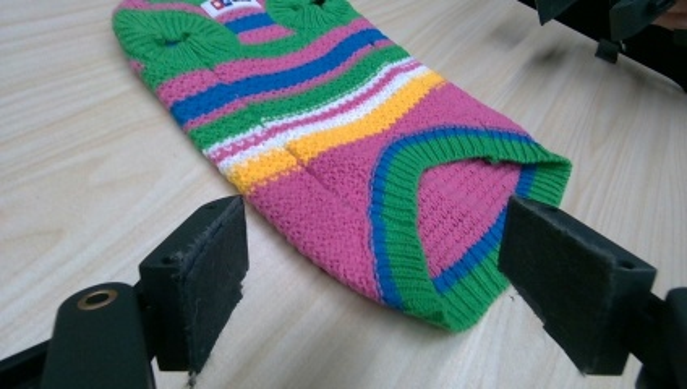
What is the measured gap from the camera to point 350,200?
15.8cm

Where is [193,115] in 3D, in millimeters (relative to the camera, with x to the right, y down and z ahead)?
(-73, -38, 170)

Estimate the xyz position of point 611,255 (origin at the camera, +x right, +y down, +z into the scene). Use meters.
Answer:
(0.050, 0.011, 0.065)

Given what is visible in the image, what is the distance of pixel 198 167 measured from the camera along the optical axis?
0.162 meters

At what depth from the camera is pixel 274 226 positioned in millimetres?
147

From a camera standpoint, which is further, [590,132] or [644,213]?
[590,132]

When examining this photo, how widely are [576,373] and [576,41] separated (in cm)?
33.9

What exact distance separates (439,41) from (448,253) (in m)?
0.203

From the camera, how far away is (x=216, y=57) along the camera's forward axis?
7.56 inches

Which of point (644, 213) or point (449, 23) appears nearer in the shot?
point (644, 213)

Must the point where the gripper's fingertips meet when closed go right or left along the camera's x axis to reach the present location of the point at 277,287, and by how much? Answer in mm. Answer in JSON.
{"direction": "left", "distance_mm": 35}

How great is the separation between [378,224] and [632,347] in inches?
3.88

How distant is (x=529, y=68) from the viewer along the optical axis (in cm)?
29.3

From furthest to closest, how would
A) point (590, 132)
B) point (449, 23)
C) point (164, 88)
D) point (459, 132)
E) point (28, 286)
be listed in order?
point (449, 23)
point (590, 132)
point (459, 132)
point (164, 88)
point (28, 286)

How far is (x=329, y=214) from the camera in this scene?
0.493 feet

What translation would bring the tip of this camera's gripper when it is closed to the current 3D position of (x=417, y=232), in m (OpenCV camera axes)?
(0.024, 0.010, 0.048)

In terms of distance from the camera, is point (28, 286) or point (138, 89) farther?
point (138, 89)

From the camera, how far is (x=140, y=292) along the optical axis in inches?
2.62

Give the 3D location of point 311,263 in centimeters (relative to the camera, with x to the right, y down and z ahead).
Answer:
(-1.3, 2.8, 14.6)

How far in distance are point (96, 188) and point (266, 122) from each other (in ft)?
0.258

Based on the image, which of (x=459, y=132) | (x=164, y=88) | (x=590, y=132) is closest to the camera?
(x=164, y=88)

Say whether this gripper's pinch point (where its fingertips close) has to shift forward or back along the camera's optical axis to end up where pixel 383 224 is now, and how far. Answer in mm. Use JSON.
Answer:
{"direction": "forward", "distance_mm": 41}

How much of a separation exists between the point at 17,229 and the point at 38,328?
0.133ft

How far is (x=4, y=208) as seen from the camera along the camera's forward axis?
5.17 inches

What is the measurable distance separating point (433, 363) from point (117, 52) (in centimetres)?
22.4

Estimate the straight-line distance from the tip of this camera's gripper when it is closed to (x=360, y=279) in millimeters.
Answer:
32

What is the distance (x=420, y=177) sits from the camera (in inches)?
7.15
